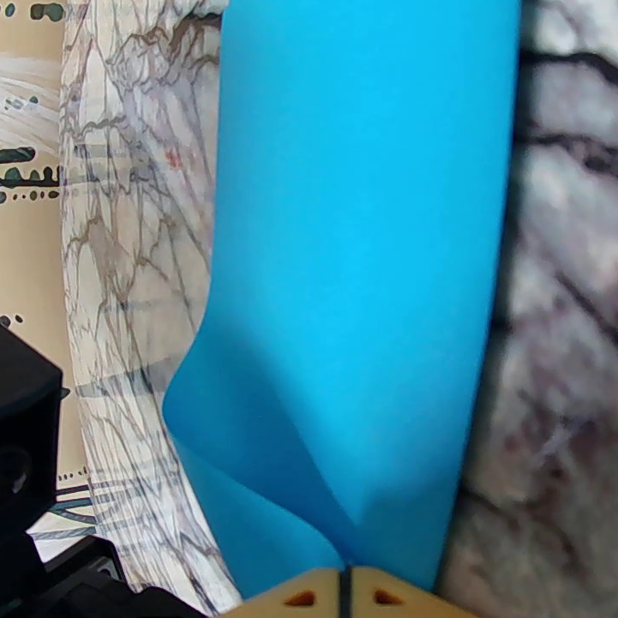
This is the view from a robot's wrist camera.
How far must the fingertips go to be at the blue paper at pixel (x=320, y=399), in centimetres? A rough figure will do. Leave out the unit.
3
